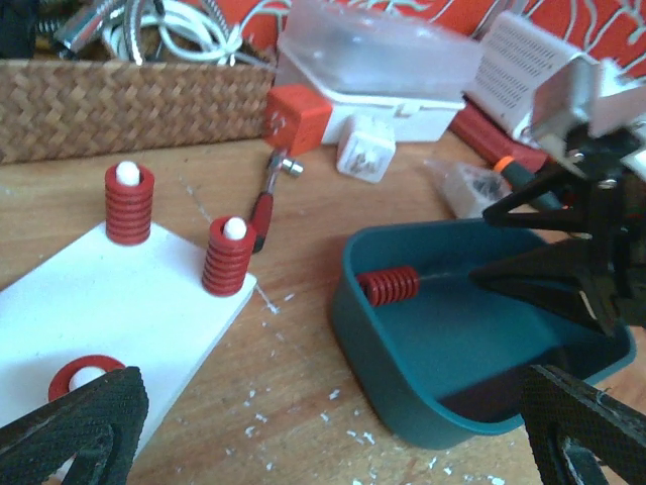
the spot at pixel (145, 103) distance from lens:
34.1 centimetres.
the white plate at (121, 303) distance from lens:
24.9 centimetres.
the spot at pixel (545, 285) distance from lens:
23.8 centimetres.
